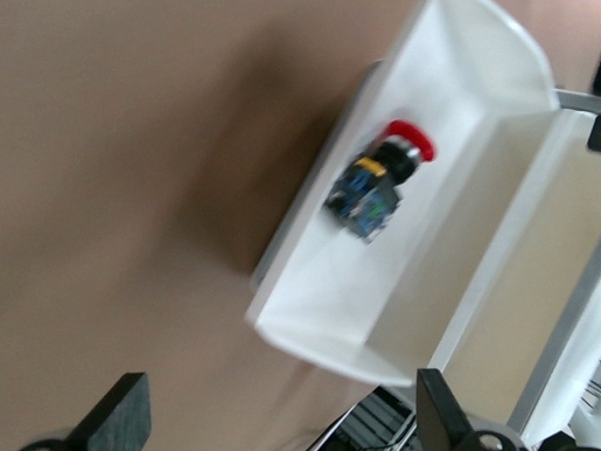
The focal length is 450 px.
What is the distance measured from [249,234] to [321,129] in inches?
5.31

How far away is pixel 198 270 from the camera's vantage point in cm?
44.0

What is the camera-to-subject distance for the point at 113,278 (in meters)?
0.378

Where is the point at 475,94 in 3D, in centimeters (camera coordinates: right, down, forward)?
(18.5, -13.9, 46.5)

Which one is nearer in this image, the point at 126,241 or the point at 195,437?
the point at 126,241

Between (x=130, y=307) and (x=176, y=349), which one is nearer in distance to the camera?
(x=130, y=307)

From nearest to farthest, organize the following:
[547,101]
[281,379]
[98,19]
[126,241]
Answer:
1. [98,19]
2. [126,241]
3. [547,101]
4. [281,379]

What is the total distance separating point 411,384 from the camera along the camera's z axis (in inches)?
16.65

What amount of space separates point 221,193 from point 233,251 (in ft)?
0.229

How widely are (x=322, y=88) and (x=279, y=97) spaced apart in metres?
0.058

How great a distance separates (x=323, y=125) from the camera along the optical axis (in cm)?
48.0

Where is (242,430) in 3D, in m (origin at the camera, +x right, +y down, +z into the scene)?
(-0.076, 0.266, 0.598)

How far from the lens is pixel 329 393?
73.2cm

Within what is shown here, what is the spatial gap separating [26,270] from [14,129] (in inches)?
4.02

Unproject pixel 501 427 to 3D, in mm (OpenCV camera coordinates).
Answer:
(161, 161, 360)

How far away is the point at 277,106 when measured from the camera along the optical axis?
0.426 metres

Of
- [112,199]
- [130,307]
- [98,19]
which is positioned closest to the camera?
[98,19]

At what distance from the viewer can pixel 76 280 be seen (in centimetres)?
35.6

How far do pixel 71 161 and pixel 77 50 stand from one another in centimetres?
7.5

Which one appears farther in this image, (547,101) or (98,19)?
(547,101)

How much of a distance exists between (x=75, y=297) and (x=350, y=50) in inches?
13.65

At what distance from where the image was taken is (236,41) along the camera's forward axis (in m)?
0.368

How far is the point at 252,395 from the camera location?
0.584 m
